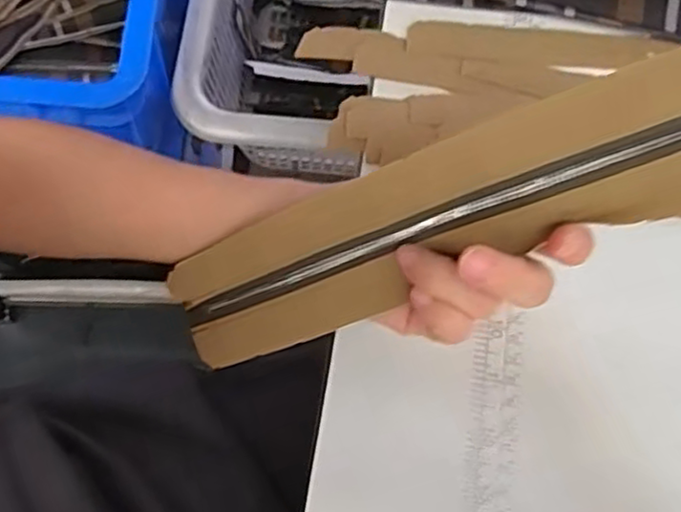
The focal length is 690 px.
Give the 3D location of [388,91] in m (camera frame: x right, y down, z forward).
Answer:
(0.025, -0.089, 0.378)

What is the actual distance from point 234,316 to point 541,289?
0.448 feet

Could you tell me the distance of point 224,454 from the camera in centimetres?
48.2

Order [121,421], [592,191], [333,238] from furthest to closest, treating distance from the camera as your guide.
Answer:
[121,421]
[333,238]
[592,191]

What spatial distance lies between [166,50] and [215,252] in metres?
0.247

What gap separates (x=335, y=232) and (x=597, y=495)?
0.165 m

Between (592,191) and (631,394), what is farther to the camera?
(631,394)

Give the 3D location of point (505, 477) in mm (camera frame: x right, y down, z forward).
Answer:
(72, 99, 317)

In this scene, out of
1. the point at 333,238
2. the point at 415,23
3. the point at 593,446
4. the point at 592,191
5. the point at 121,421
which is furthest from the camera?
the point at 121,421

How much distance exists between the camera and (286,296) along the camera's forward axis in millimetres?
308

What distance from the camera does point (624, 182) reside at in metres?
0.263

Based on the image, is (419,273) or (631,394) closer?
(419,273)

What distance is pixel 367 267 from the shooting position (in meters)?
0.295

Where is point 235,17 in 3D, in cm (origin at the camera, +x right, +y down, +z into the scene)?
(-9.2, -20.6, 58.8)

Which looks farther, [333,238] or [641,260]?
[641,260]

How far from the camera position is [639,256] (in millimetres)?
352

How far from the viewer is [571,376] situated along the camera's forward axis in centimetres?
33.7

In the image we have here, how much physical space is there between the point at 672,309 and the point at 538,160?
13.1 centimetres

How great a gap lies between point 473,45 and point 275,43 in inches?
12.80

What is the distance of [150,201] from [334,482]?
0.501 feet

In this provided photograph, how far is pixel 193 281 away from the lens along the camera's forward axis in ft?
1.058

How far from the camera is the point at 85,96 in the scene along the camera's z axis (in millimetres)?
418

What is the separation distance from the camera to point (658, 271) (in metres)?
0.352
